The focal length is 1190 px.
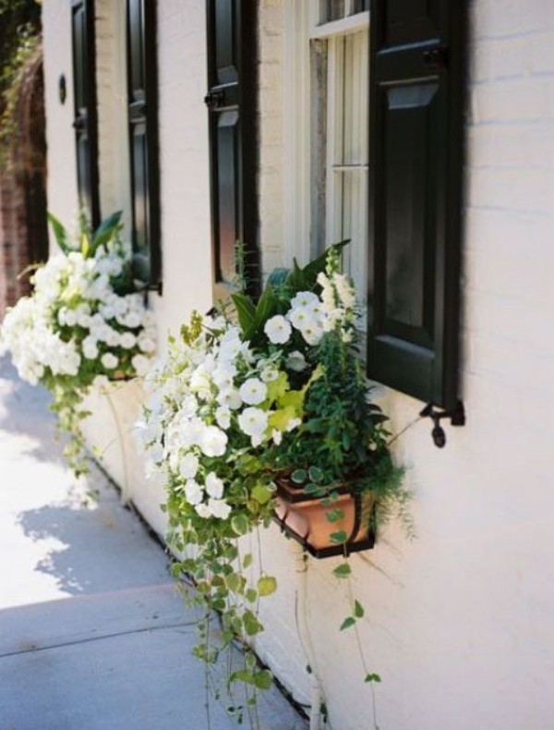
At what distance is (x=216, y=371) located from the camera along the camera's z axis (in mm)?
3318

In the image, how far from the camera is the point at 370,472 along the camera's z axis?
3189 mm

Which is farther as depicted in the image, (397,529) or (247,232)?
(247,232)

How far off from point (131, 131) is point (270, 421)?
2.92m

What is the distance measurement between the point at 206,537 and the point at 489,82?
4.87 feet

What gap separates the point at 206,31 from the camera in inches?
169

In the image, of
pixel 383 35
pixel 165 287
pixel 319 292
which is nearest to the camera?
pixel 383 35

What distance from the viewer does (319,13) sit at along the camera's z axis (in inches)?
146

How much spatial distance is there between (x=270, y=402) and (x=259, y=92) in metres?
1.27

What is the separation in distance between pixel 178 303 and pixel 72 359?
0.63m

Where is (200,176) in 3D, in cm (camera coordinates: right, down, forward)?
(-30, -74, 469)

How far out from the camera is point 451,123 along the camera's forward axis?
8.75 feet

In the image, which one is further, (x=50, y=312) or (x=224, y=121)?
(x=50, y=312)

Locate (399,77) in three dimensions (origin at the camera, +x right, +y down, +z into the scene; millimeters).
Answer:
(295, -693, 2857)

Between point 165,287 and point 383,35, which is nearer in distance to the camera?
point 383,35

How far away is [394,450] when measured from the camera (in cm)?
321

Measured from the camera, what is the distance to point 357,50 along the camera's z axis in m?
3.62

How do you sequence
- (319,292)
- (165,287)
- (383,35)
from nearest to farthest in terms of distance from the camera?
1. (383,35)
2. (319,292)
3. (165,287)

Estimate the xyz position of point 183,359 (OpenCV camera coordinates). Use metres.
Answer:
(-0.29, -0.02, 3.68)

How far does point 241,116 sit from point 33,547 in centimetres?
260

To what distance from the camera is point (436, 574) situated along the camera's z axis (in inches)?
120

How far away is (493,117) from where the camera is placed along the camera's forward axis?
103 inches

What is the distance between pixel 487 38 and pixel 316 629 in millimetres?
2017
